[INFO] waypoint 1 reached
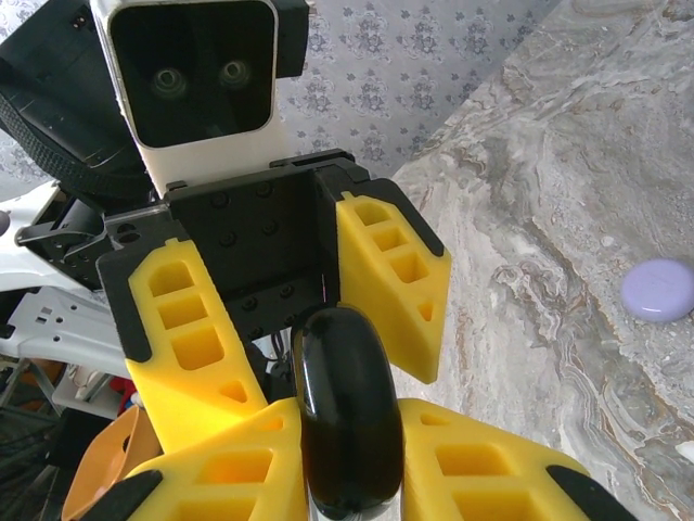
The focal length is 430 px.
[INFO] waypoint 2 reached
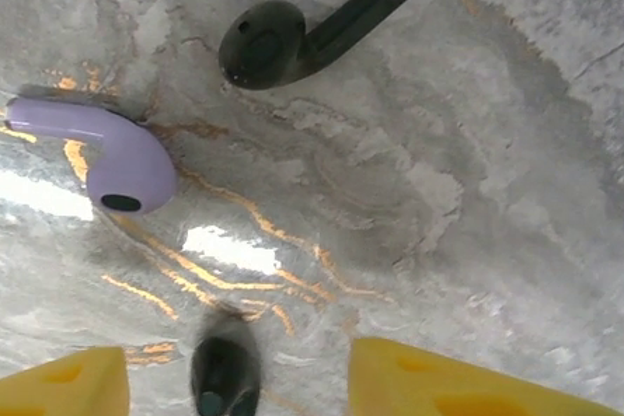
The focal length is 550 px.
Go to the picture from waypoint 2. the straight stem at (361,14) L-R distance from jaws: right by 2.0 centimeters
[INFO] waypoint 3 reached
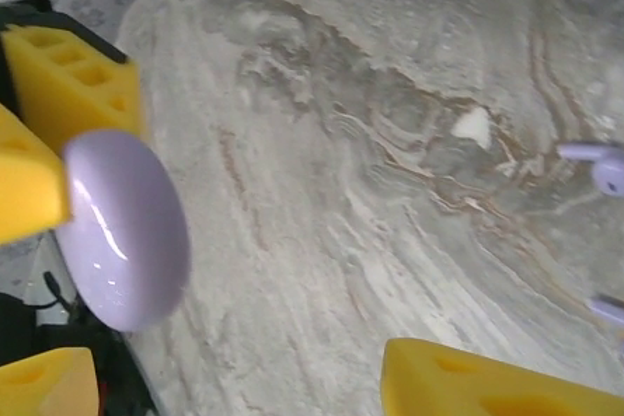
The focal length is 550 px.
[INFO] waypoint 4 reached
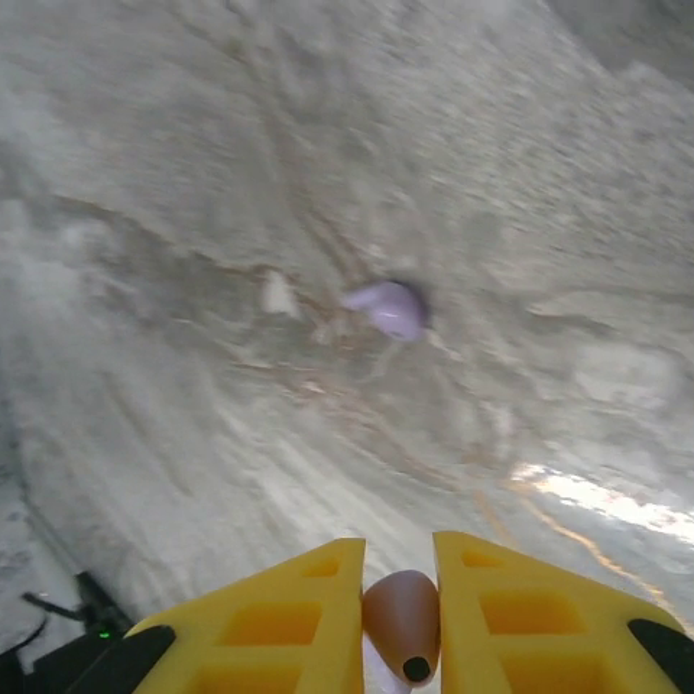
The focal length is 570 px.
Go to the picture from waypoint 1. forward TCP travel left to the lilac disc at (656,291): 20.1 centimeters
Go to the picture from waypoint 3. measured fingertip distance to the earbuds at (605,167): 17.9 centimeters
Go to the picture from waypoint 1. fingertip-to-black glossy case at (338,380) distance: 1.8 centimeters
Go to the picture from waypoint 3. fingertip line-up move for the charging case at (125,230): left by 2.4 centimeters; up by 0.8 centimeters
